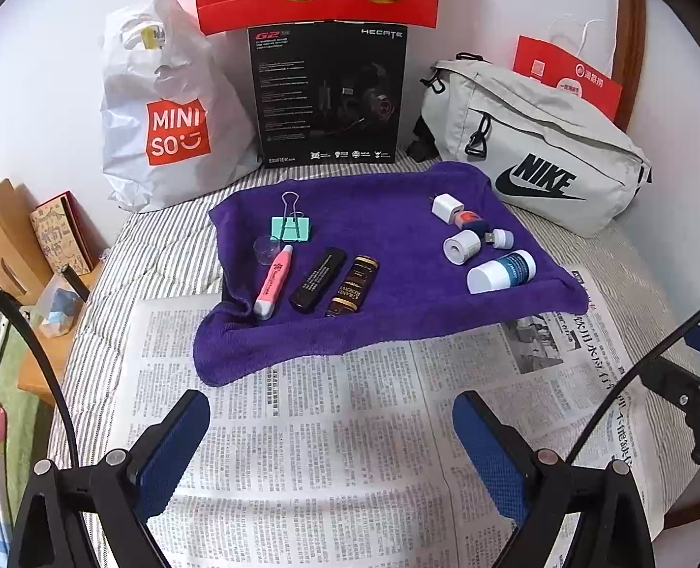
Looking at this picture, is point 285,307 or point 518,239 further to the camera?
point 518,239

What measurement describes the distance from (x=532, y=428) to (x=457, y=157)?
360 mm

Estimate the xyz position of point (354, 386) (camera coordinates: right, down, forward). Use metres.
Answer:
(0.004, 0.080, 0.226)

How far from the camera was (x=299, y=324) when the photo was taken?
218mm

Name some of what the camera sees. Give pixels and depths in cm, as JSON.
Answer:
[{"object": "green binder clip", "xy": [290, 227], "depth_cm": 32.0}, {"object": "black headset box", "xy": [329, 95], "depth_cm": 36.5}, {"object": "newspaper", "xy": [317, 458], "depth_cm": 18.4}, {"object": "white-and-blue bottle", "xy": [501, 271], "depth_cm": 25.9}, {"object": "black stick", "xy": [318, 279], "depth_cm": 27.6}, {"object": "white Miniso bag", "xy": [164, 114], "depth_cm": 27.4}]

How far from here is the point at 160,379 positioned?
215mm

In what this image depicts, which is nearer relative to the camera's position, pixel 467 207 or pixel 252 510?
pixel 252 510

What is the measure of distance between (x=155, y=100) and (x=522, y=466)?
44.0 centimetres

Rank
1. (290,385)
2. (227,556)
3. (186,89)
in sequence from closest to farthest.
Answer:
(227,556) → (290,385) → (186,89)

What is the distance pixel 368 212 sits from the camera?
0.36 m

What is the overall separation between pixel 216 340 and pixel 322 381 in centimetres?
8.8

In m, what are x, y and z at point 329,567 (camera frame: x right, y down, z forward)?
(-0.009, 0.179, 0.128)

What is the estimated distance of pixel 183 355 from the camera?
23.3 centimetres

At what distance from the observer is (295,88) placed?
1.145 feet

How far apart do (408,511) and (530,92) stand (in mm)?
508

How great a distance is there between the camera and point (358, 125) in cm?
40.7

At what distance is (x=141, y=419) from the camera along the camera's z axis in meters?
0.19

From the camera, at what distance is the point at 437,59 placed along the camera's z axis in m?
0.40
